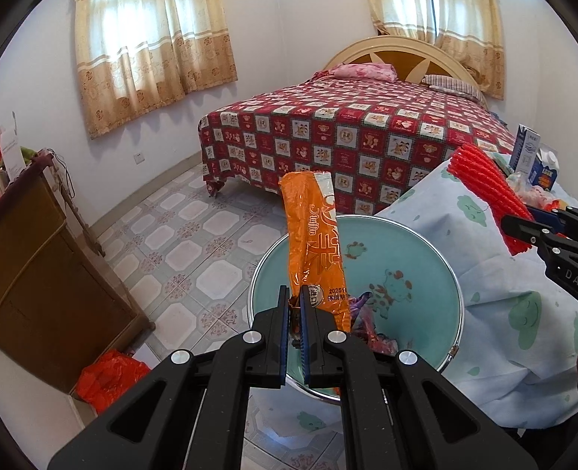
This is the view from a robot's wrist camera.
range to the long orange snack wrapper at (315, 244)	14.2 cm
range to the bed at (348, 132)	73.0 cm
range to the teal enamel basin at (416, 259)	25.7 cm
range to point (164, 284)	100.2 cm
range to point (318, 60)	223.6 cm
